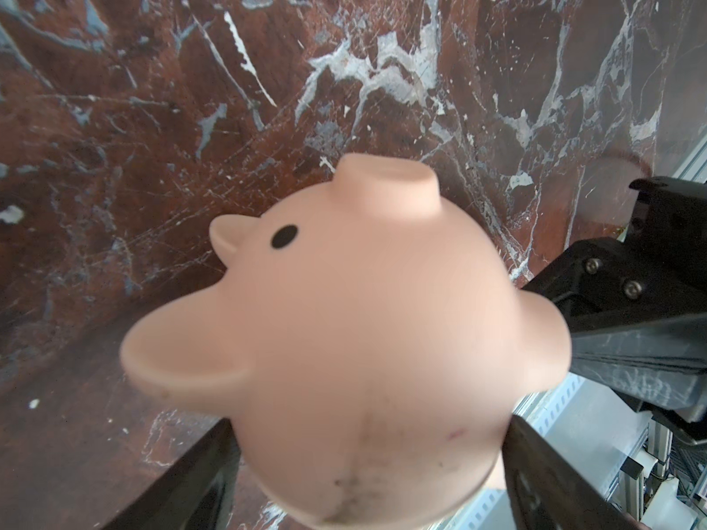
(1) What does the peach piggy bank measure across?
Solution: Probably around 0.116 m.
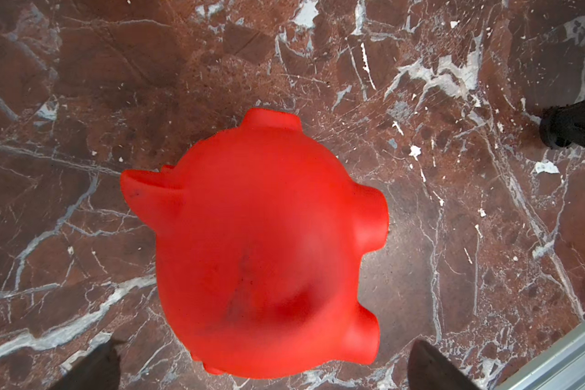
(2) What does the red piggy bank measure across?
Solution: Probably around 0.098 m.
